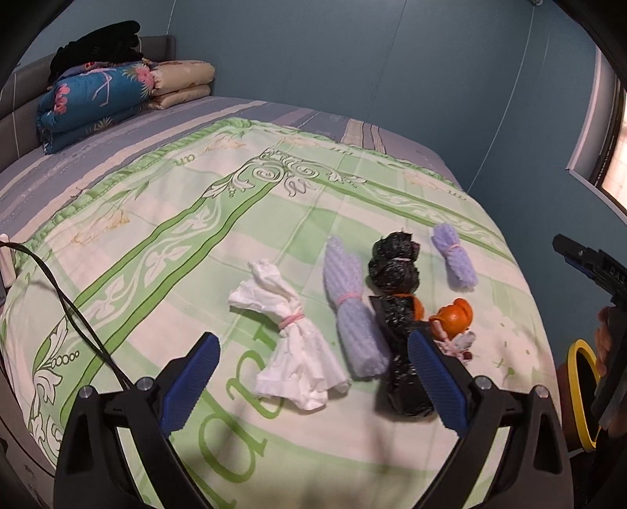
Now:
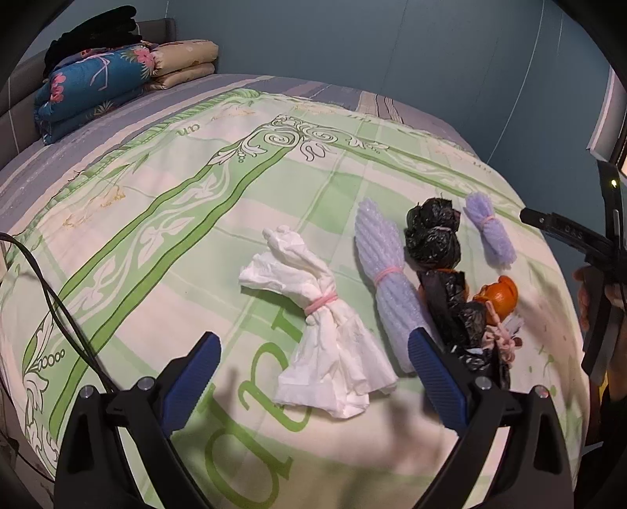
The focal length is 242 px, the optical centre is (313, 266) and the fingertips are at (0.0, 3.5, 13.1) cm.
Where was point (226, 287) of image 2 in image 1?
[217, 306]
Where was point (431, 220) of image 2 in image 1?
[391, 252]
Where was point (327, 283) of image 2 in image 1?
[295, 305]
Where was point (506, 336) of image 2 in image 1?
[454, 350]
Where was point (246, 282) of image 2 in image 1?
[234, 302]
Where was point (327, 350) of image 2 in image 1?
[294, 356]
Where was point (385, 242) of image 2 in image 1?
[346, 272]
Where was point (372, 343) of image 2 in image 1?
[329, 352]
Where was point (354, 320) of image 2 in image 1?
[315, 333]
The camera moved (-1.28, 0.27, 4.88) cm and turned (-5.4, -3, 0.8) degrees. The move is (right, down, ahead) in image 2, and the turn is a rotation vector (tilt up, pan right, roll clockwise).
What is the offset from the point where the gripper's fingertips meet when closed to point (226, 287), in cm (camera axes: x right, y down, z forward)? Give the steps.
Same point in image 1: (217, 306)
Lens distortion: small
Without the rotation = (217, 306) rotated by (5.4, 3, -0.8) degrees = (233, 284)
Parallax in x = 233 - 226 = 7 px, too small to triangulate
Estimated depth ≈ 18.4 cm
Right of the camera ≈ -7.0 cm
Down from the camera ≈ 1.7 cm
Offset = (right, down, depth) - fingertips = (-7.0, 1.7, 18.4) - (0.0, 3.5, 13.1) = (-7.0, -1.8, 5.3) cm
Between the fingers? no
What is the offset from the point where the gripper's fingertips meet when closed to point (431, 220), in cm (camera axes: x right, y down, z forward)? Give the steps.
Same point in image 1: (391, 252)
Lens distortion: too large to triangulate
Estimated depth ≈ 22.4 cm
Right of the camera ≈ 12.1 cm
Down from the camera ≈ -4.7 cm
Offset = (right, down, depth) - fingertips = (12.1, -4.7, 22.4) - (0.0, 3.5, 13.1) = (12.1, -8.2, 9.3) cm
Between the fingers? no
